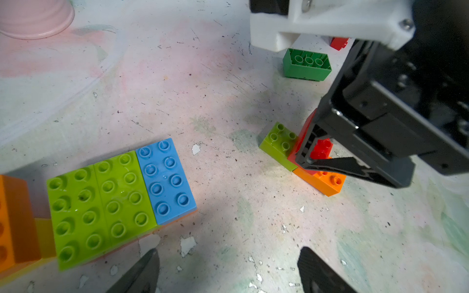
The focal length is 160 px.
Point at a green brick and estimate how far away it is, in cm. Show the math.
Pixel: (277, 143)
Opposite edges: (275, 159), (295, 134)
Span in the image = sqrt((295 - 275)**2 + (159 - 134)**2) = 32 px
Actual span ~ 3.5 cm
Depth = focal length * actual span / span in the image = 160 * 3.5 / 32 = 17.5 cm
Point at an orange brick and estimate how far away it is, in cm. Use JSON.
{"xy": [326, 181], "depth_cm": 17.7}
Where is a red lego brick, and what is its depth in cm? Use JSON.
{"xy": [339, 43], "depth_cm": 28.0}
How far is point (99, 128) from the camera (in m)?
0.183
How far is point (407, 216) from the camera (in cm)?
20.1
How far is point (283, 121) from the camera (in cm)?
22.0
